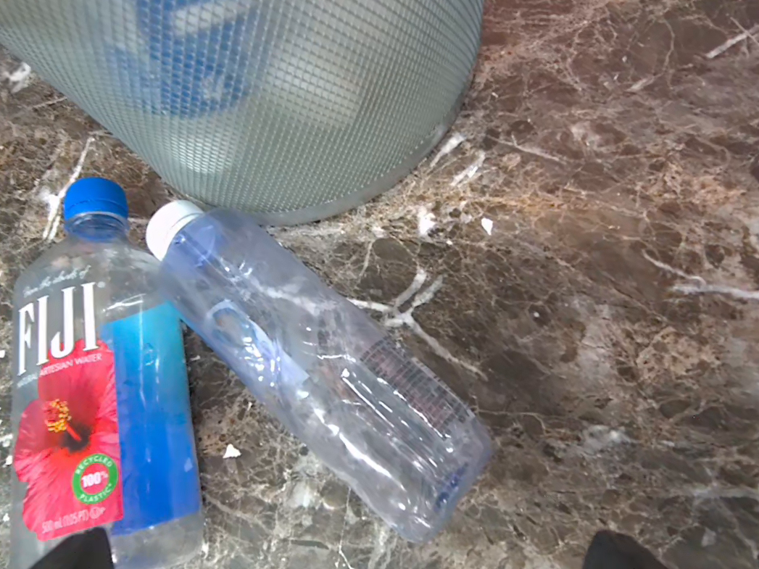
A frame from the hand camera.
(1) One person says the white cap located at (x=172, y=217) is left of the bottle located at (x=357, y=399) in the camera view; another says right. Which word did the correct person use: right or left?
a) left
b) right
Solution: a
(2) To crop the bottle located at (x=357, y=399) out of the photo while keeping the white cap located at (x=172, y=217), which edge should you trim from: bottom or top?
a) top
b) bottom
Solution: b
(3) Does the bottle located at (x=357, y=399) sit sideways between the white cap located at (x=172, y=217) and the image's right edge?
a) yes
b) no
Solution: a
